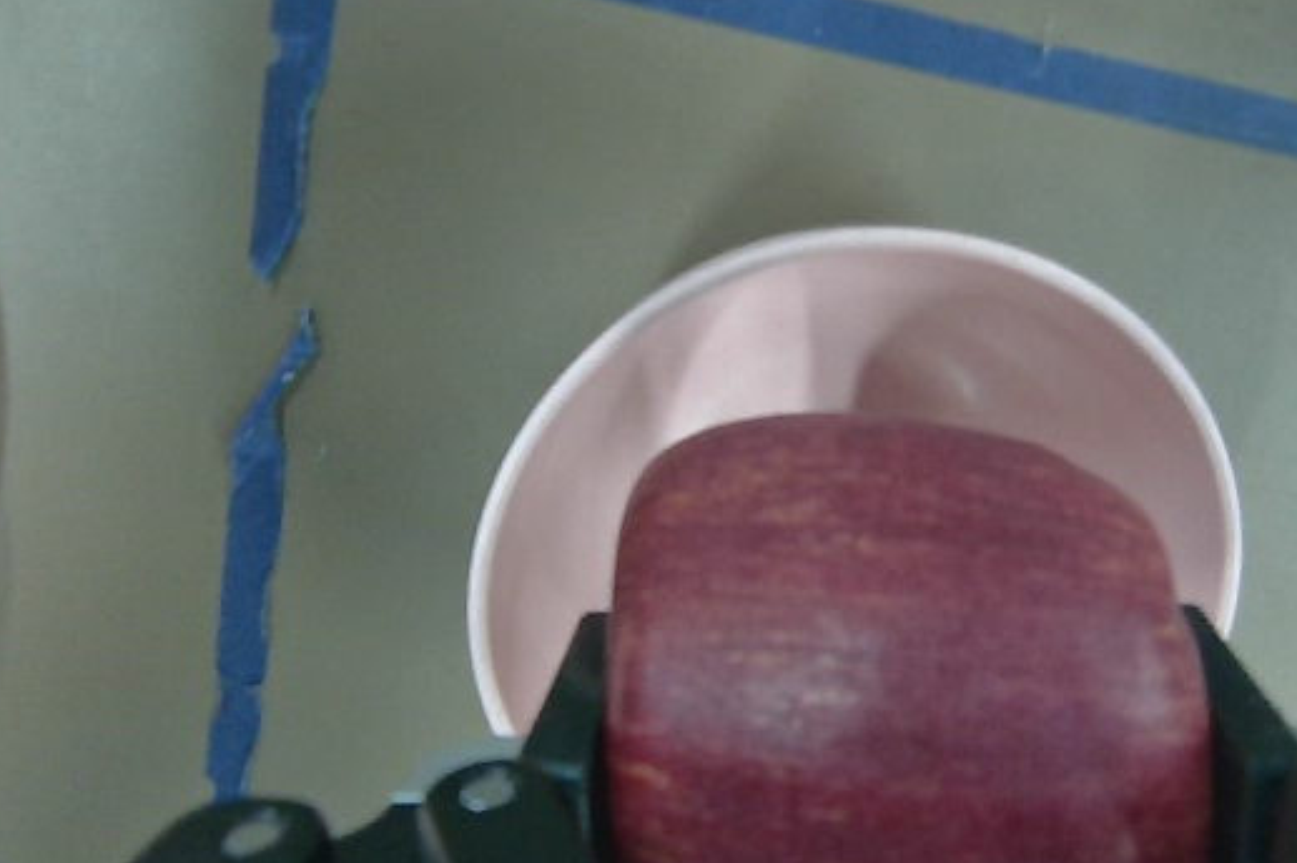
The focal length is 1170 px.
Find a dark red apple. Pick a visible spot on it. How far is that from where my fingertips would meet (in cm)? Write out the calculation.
Where the fingertips would meet: at (887, 669), depth ≈ 15.9 cm
Dark red apple: at (909, 713), depth ≈ 11.9 cm
Forward = object depth − fingertip depth = 11.9 − 15.9 = -4.0 cm
Right of the fingertips ≈ -0.1 cm
Down from the fingertips ≈ -0.5 cm
Total distance = √(forward² + right² + down²) = √((-4.0)² + (-0.1)² + (-0.5)²) = 4.0 cm
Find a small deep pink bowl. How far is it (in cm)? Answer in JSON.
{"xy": [874, 319], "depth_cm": 21.8}
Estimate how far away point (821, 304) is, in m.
0.214
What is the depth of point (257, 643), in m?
0.230
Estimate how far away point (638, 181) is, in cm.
20.8
